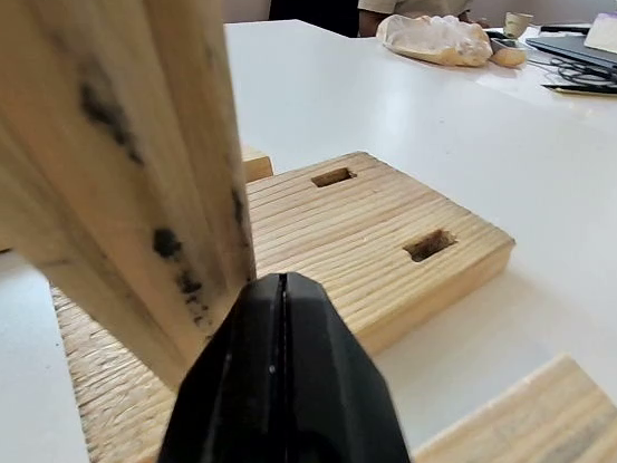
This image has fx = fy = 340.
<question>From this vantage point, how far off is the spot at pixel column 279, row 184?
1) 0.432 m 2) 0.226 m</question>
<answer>2) 0.226 m</answer>
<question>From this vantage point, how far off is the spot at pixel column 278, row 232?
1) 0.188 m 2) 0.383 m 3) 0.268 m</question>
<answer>1) 0.188 m</answer>
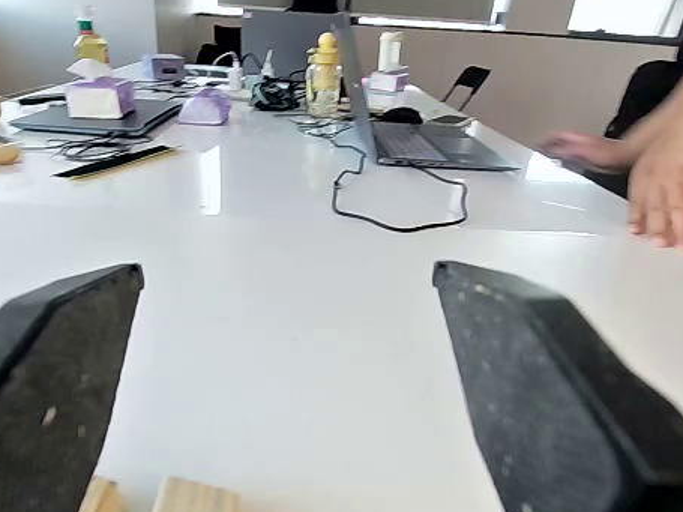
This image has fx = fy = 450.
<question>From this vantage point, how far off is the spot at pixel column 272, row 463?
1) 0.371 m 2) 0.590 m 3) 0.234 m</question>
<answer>3) 0.234 m</answer>
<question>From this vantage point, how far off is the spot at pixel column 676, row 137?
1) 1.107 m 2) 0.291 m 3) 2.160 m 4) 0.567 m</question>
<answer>4) 0.567 m</answer>
